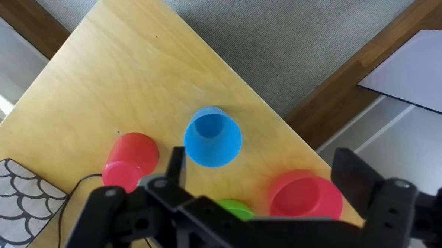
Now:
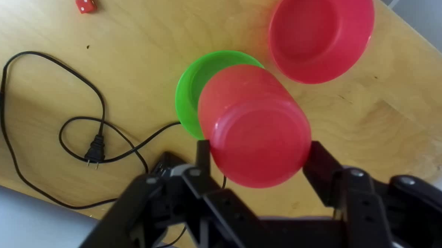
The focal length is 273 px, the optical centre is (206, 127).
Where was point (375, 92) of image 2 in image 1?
hidden
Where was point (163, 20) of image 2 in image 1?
[199, 171]
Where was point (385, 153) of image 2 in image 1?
out of view
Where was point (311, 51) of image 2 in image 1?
[298, 209]
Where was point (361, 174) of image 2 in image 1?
on the gripper
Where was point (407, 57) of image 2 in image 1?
hidden
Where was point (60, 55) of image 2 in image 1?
hidden
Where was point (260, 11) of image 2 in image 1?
[267, 178]
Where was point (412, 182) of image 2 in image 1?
on the gripper
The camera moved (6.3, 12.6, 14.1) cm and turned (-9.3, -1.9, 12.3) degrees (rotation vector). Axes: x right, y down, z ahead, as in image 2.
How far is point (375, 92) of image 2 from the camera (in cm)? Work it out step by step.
In image 1: hidden, so can't triangulate
Depth by eye ≈ 39.3 cm
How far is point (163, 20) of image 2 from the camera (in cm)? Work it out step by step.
In image 1: (199, 171)
Lens distortion: small
With the camera's turn undone = (199, 171) rotated by (9.3, 1.9, -12.3) degrees = (213, 126)
Parallax in y = 126 − 20 = 106 px
Pixels from centre = 126 − 127 = -1 px
Depth = (focal length × move down − pixels from centre × move ahead) / parallax = (273 × 12.6 − (-1) × 14.1) / 106 = (3439.8 − (-14.1)) / 106 = 3453.9 / 106 = 32.6 cm
